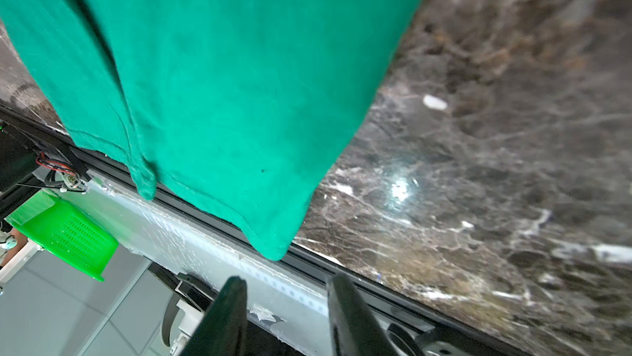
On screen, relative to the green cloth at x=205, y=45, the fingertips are lower.
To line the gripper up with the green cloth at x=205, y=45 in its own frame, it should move 3.0cm left and 7.8cm up.
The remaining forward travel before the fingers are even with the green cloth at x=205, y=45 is 3.2cm.
